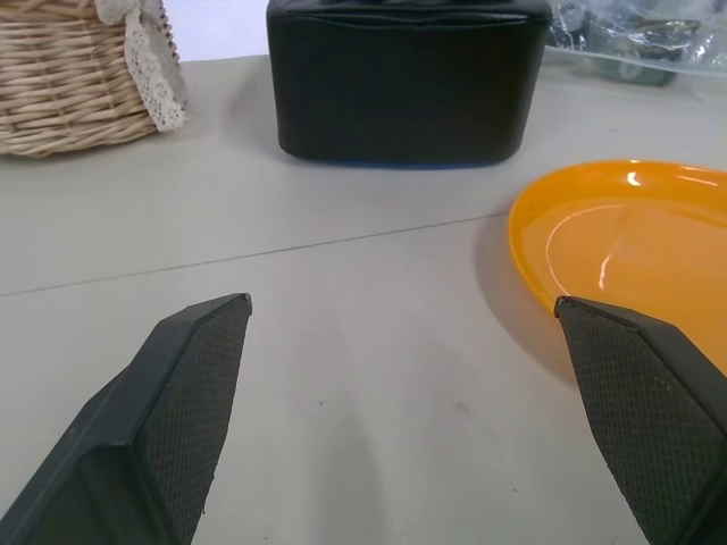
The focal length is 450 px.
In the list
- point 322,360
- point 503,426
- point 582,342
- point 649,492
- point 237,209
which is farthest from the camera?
point 237,209

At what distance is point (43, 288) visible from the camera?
0.805 ft

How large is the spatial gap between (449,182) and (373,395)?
0.19 meters

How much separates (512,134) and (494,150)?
1.7 cm

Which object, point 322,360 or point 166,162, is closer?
point 322,360

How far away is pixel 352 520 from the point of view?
0.491 feet

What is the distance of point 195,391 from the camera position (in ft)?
0.23

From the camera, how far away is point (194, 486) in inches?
2.75

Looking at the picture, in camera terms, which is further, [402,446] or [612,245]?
[612,245]

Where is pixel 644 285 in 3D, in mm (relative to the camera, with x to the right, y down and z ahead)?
(147, 6, 233)

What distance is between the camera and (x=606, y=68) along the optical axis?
0.47 metres

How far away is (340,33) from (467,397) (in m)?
0.24

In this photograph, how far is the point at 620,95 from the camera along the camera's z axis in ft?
1.47

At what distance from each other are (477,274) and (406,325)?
0.185ft

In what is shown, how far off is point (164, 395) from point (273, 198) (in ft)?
0.87

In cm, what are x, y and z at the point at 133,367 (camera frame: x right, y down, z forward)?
(-3.4, 1.4, 6.7)

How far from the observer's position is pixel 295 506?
0.505 ft

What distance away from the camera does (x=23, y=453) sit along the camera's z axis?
17.3 cm

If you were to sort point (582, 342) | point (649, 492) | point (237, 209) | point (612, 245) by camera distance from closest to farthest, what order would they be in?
point (649, 492) → point (582, 342) → point (612, 245) → point (237, 209)

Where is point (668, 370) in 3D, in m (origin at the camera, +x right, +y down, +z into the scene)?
(0.045, 0.014, 0.066)

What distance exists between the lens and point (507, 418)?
17.8 cm

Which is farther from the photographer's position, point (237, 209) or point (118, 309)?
point (237, 209)

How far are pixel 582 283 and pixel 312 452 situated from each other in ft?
0.53
